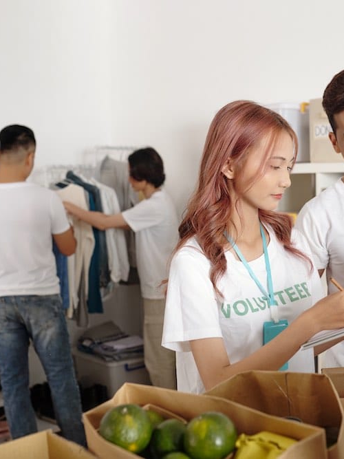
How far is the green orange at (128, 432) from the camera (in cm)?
81.0
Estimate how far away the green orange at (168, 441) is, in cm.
82.0
